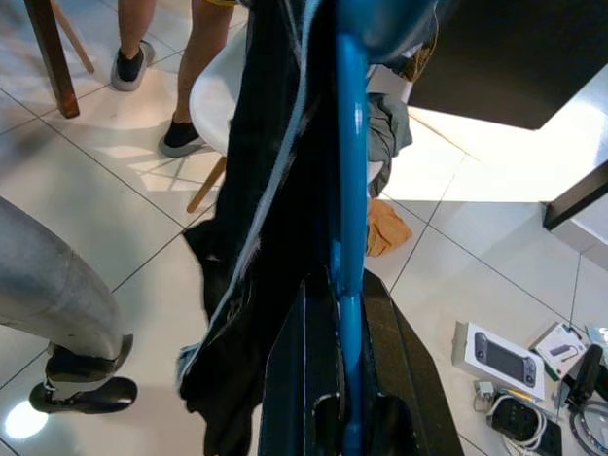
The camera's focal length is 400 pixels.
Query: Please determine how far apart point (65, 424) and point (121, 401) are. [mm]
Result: 105 millimeters
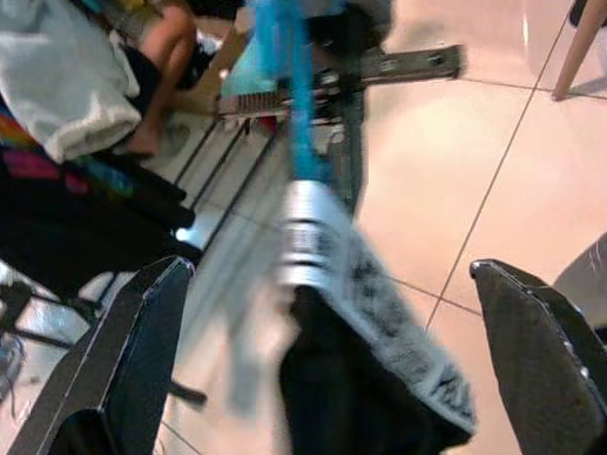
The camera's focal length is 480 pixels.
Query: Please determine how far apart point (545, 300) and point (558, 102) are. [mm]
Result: 1197 millimeters
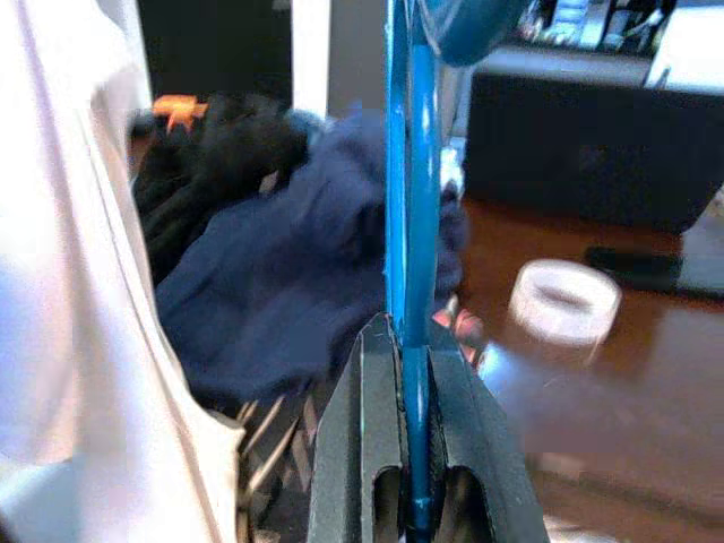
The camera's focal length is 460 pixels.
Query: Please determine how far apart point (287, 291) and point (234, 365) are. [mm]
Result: 57 millimeters
